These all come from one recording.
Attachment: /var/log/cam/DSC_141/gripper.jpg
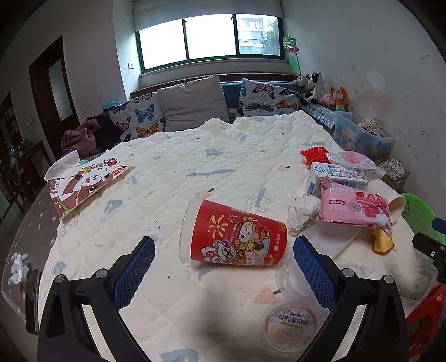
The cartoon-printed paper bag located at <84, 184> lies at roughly 36.8 cm from the camera.
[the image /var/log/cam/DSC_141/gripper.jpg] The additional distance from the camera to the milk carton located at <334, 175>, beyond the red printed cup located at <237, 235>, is 5.7 cm.
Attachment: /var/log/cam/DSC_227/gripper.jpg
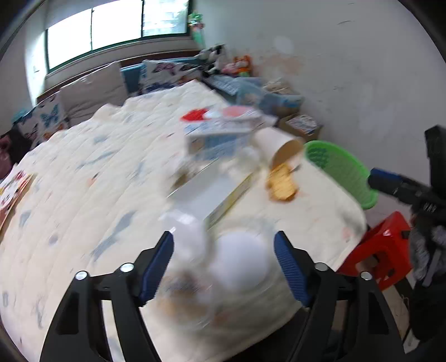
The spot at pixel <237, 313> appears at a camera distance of 14.6 cm.
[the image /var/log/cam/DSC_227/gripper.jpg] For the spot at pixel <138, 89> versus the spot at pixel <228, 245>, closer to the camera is the spot at pixel <228, 245>.
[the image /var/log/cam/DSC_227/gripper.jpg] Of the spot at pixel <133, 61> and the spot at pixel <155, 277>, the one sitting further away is the spot at pixel <133, 61>.
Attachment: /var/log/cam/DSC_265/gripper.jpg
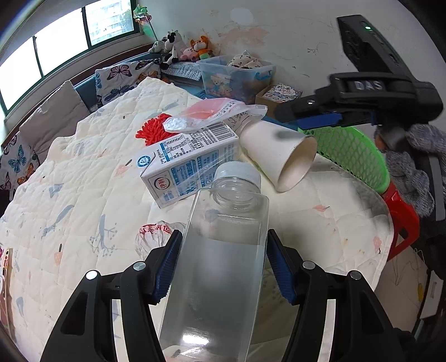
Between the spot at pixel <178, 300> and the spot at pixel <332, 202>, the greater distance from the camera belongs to the spot at pixel <332, 202>.
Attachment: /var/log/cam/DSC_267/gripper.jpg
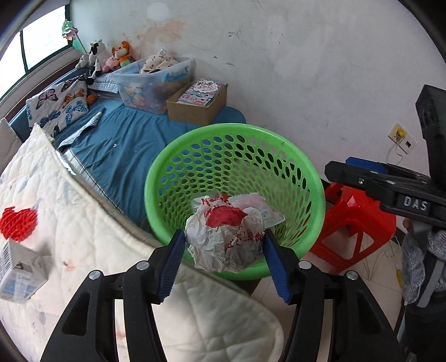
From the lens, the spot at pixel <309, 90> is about 59.4 cm away.
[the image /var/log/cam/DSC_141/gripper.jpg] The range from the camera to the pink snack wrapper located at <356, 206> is 17.4 cm.
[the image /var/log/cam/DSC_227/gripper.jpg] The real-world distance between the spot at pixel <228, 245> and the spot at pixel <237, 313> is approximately 8.4 cm.
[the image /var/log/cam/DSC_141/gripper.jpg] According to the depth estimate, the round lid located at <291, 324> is 12.8 cm from the camera.
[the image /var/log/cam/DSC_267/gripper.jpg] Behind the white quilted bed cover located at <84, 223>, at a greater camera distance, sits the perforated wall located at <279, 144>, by 15.3 cm.
